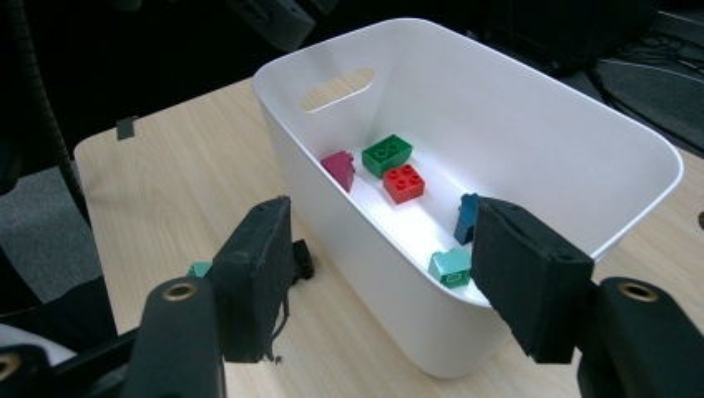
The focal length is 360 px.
- How far into the scene is point (372, 274), counting from the camera?
- Estimated at 9.1 inches.
- Which is nearer to the camera, would you say: point (502, 221) or point (181, 206)?
- Point (502, 221) is closest.
- How much farther from the camera is point (103, 150) than point (356, 320)?
- It's 6.3 inches farther away.
